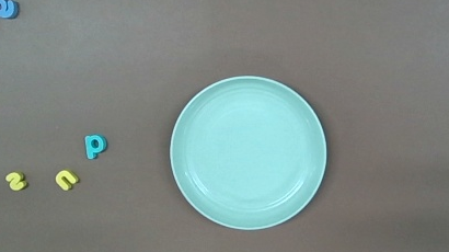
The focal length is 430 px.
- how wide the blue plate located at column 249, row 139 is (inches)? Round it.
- About 8 in.
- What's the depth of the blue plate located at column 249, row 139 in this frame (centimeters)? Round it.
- About 56 cm.
